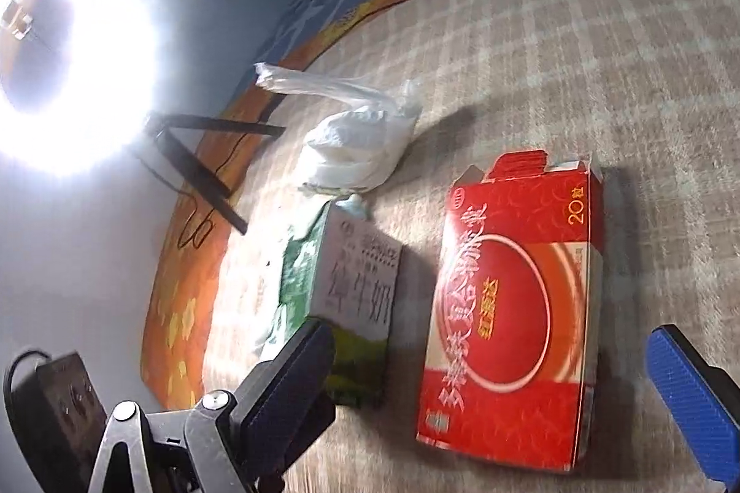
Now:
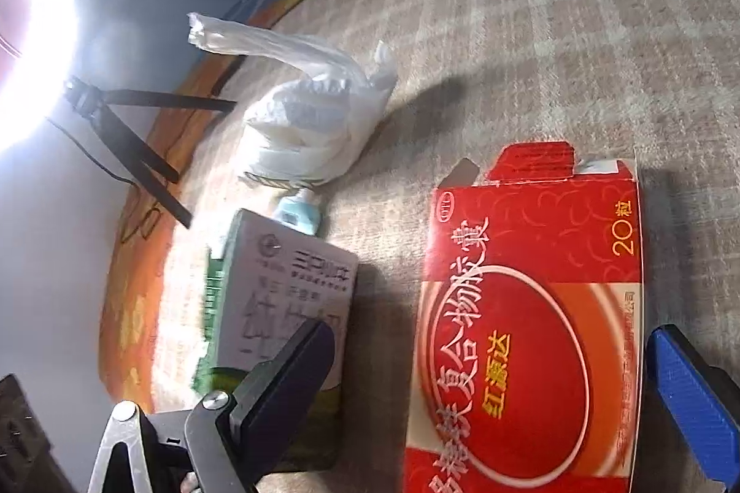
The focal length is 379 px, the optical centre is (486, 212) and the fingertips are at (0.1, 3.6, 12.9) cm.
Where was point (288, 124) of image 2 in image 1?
[340, 145]
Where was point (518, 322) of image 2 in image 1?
[503, 271]
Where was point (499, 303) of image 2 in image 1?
[491, 259]
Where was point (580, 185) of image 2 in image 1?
[548, 178]
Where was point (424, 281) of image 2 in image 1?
[442, 251]
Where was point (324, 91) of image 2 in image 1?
[367, 120]
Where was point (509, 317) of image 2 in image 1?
[497, 269]
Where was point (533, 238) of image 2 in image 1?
[515, 215]
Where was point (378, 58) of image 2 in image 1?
[406, 92]
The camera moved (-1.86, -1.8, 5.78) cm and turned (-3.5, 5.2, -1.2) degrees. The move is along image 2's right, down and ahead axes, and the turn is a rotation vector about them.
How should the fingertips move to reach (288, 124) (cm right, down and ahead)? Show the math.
Match in image 1: (340, 145)
Lens distortion: too large to triangulate
Estimated depth ≈ 16.0 cm
Right of the camera ≈ -9.5 cm
Down from the camera ≈ -4.2 cm
From the fingertips = (right, down, depth) − fingertips = (-9.5, -4.2, 16.0) − (0.1, 3.6, 12.9) = (-9.6, -7.8, 3.1) cm
If I closed now, would that point be between the fingertips? no
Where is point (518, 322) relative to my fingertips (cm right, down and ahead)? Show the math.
Match in image 1: (503, 271)
Lens distortion: small
Without the rotation = (503, 271) rotated by (3.5, -5.2, 1.2) degrees = (468, 247)
Disparity in y = 247 − 322 = -75 px
Pixels from centre = 247 − 212 = 35 px
Depth = (focal length × move down − pixels from centre × move ahead) ÷ disparity = (379 × (-1.8) − 35 × 5.78) ÷ (-75) = (-682.2 − 202.3) ÷ (-75) = -884.5 ÷ (-75) = 11.8 cm
Right of the camera = (x − centre x) × depth ÷ focal length = (518 − 486) × 11.8 ÷ 379 = 1.0 cm
Down from the camera = (y − centre y) × depth ÷ focal length = (322 − 212) × 11.8 ÷ 379 = 3.4 cm
From the fingertips = (right, down, depth) − fingertips = (1.0, 3.4, 11.8) − (0.1, 3.6, 12.9) = (0.9, -0.2, -1.1) cm
If I closed now, would that point be between the fingertips? yes
